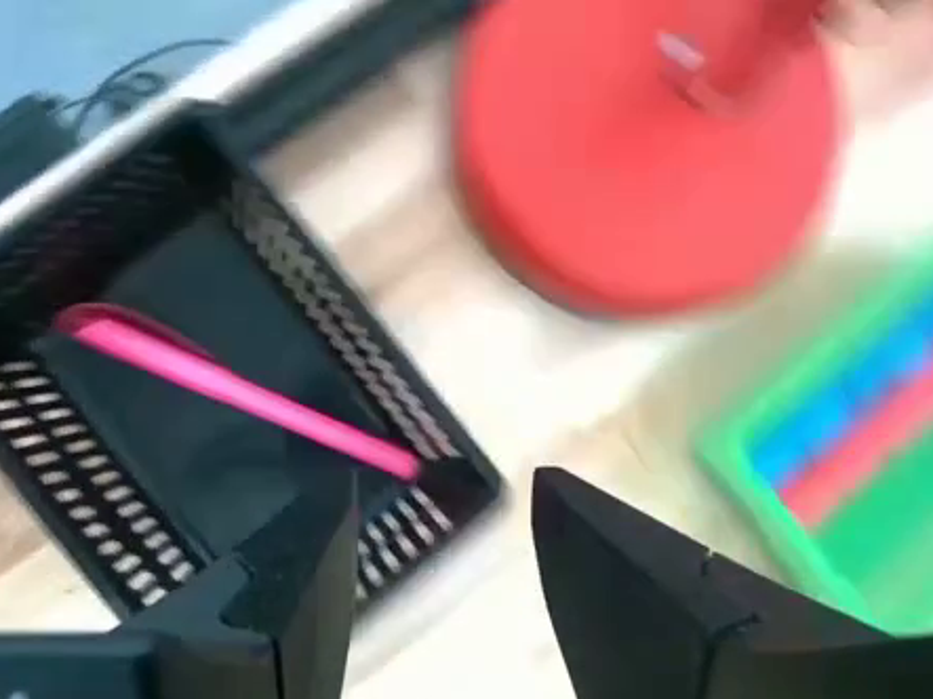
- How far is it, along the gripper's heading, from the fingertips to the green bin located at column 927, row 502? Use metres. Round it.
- 0.14 m
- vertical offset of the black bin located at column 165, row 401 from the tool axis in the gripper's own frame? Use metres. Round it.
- 0.04 m down
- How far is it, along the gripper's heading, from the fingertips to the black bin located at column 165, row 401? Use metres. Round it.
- 0.14 m
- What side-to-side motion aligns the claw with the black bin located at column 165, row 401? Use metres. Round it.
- 0.09 m to the left
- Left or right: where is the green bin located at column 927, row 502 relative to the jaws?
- right
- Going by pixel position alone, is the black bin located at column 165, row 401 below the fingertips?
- no
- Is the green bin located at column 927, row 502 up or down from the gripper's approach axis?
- down
